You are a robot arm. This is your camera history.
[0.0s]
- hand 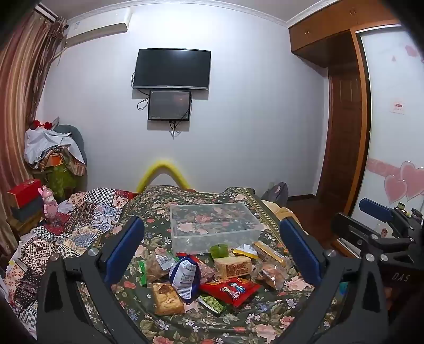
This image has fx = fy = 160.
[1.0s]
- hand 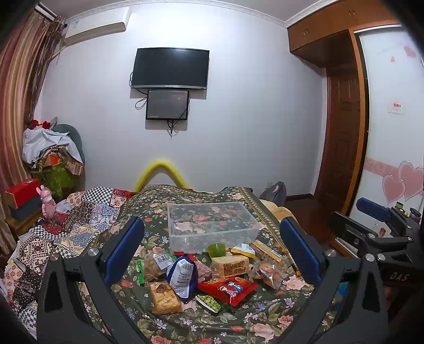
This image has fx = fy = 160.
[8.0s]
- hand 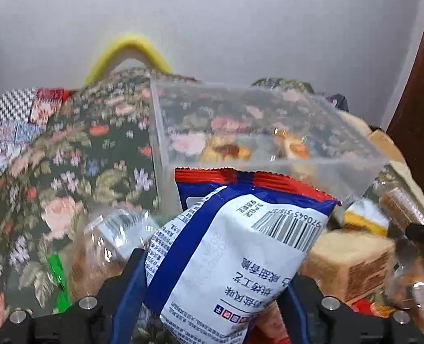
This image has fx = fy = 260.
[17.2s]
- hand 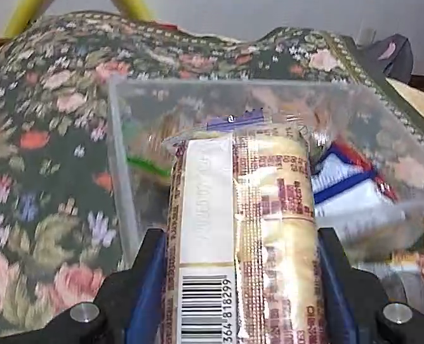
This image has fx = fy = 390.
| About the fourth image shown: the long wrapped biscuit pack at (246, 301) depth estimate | 0.093 m |
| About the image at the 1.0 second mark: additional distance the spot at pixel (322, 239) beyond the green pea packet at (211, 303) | 1.026 m |
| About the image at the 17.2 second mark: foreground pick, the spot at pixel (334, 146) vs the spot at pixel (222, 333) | the spot at pixel (222, 333) |
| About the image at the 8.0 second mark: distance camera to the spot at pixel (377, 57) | 1.524 m |
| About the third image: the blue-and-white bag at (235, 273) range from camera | 0.083 m |
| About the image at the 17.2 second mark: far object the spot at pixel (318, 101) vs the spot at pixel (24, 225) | the spot at pixel (318, 101) |
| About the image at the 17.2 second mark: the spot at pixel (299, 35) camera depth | 0.654 m |
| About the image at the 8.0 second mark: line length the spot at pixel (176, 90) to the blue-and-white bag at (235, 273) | 0.249 m |
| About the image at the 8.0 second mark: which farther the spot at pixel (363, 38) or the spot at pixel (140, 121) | the spot at pixel (363, 38) |
